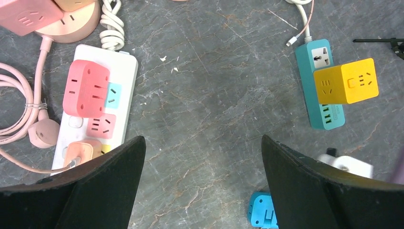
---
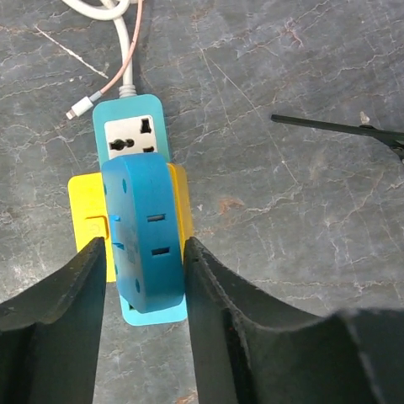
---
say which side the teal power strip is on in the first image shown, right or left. right
